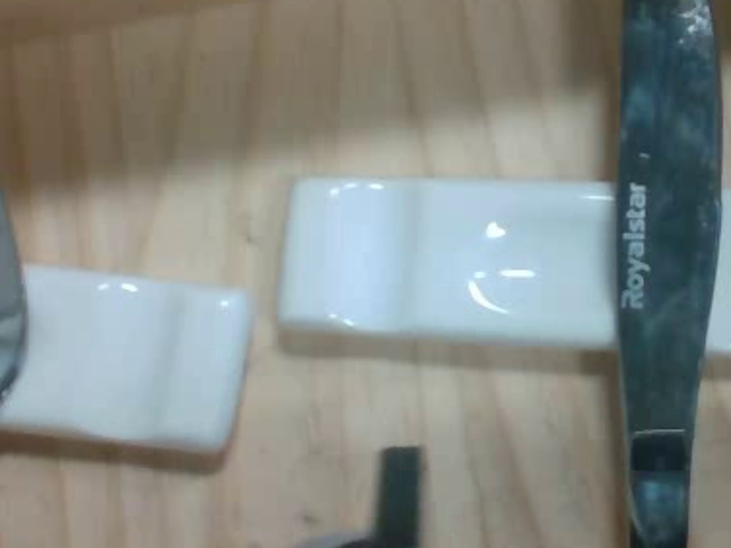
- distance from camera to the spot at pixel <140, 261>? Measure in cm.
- 24 centimetres
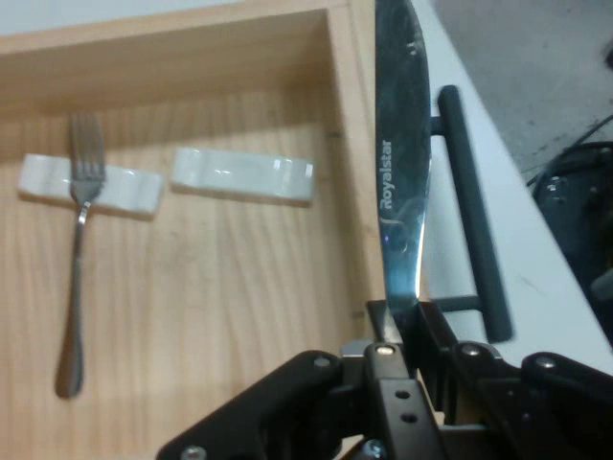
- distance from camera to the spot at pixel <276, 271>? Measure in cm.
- 42 centimetres
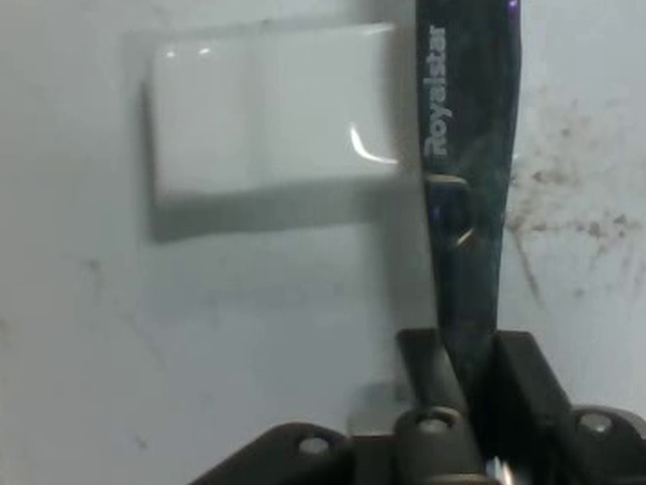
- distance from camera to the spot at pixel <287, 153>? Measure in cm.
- 21 centimetres
